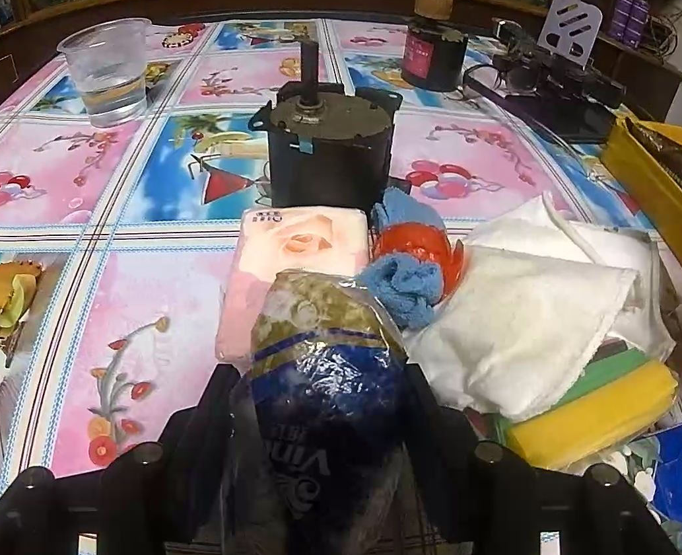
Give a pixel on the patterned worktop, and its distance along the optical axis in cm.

(57, 233), 18.9 cm

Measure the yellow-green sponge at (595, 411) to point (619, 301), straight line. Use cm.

3.9 cm

